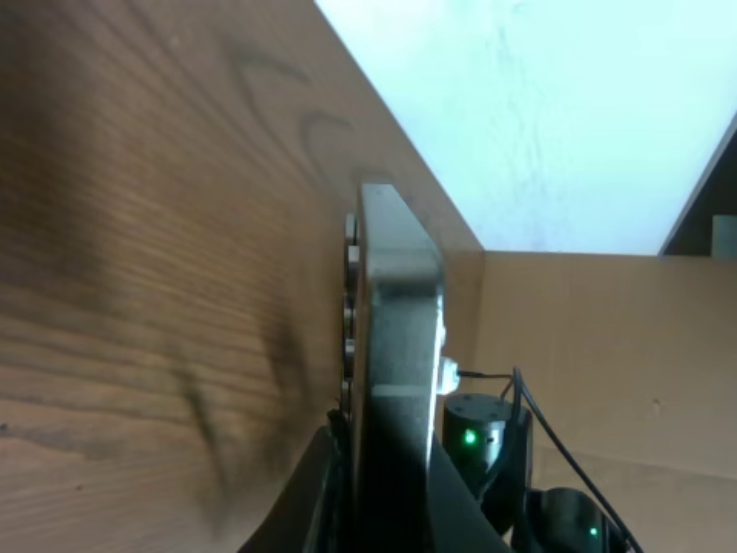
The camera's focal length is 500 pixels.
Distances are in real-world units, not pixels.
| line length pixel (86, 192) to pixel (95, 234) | 2.0 cm |
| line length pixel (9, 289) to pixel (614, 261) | 103.1 cm |
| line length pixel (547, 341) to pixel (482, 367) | 14.8 cm |
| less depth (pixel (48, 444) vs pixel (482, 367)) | pixel (48, 444) |
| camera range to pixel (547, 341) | 103.0 cm |
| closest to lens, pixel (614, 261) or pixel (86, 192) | pixel (86, 192) |
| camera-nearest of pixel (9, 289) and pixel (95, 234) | pixel (9, 289) |
